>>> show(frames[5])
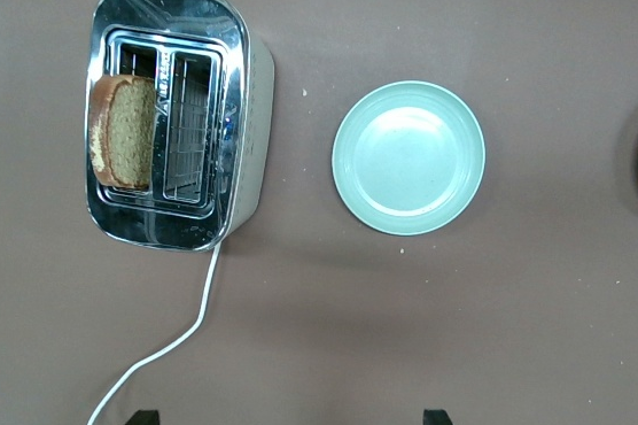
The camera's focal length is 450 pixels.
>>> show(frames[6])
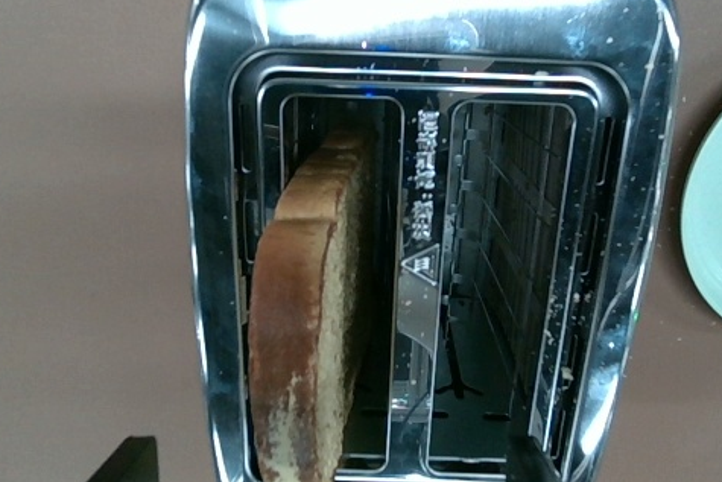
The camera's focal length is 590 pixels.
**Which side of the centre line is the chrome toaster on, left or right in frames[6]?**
right

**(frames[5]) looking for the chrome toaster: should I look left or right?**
left

